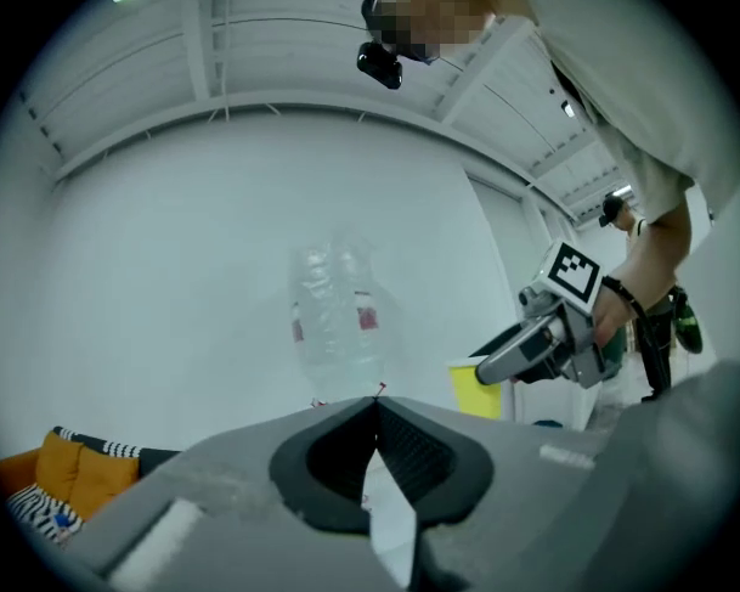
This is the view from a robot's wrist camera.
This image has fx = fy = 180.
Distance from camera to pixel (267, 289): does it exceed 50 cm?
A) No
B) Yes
B
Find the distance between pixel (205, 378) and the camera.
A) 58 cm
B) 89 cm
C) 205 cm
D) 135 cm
A
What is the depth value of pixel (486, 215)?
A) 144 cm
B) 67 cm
A
